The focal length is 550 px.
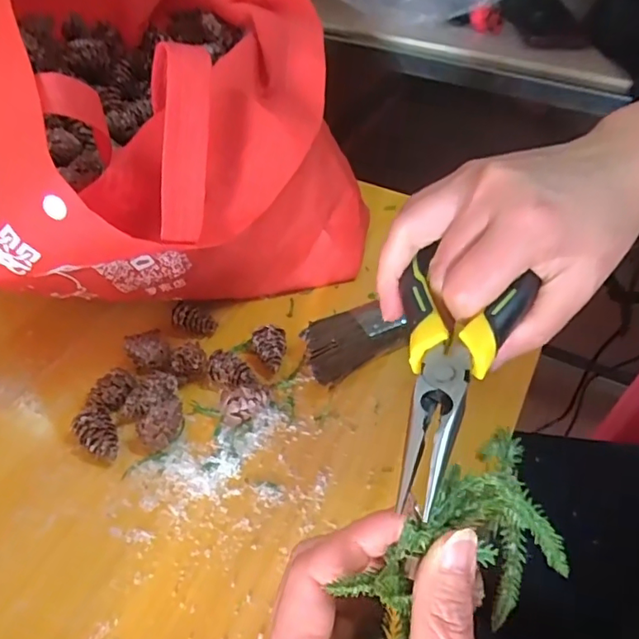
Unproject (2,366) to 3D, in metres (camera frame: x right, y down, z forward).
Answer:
(-0.222, 0.033, 0.384)

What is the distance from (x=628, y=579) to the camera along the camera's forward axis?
33.9 cm

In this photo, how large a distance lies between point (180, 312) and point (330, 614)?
26.7 centimetres

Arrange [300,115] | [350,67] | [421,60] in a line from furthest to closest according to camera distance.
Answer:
[350,67] > [421,60] > [300,115]

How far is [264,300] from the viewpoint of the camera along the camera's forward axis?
0.430 m

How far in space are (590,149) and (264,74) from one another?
244 millimetres

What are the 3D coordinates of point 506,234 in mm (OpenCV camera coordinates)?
(72, -33, 212)

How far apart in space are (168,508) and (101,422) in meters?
0.066

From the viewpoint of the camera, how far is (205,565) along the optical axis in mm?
291

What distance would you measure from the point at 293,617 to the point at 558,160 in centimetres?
20.3

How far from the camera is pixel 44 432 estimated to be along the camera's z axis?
345 millimetres

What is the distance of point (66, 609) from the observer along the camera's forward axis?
10.78 inches

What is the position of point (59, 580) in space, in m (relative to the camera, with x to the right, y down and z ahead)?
(-0.134, 0.135, 0.283)

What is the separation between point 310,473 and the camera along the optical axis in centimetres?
32.8

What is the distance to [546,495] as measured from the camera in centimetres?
36.9

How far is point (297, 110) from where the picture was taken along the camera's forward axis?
1.241ft

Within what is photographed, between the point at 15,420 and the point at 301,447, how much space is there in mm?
185

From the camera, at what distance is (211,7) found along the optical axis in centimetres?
49.7

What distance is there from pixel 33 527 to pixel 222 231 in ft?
0.640

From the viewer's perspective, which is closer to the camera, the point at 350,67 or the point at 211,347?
the point at 211,347

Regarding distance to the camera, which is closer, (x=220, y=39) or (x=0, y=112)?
(x=0, y=112)

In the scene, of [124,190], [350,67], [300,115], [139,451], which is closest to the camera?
[124,190]

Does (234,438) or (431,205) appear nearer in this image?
(431,205)
